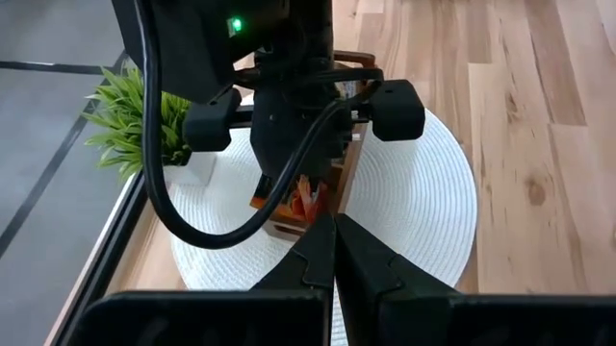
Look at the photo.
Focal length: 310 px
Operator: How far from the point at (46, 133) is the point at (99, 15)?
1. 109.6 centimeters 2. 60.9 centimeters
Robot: 1
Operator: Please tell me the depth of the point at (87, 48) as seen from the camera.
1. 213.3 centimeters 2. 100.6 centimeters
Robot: 1
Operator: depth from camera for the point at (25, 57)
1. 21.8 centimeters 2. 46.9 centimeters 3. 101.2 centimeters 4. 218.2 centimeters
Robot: 4
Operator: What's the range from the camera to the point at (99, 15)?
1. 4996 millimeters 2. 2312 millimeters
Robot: 2
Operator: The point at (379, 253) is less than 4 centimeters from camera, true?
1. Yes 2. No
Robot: 2
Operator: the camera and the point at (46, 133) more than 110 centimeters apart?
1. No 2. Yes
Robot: 2
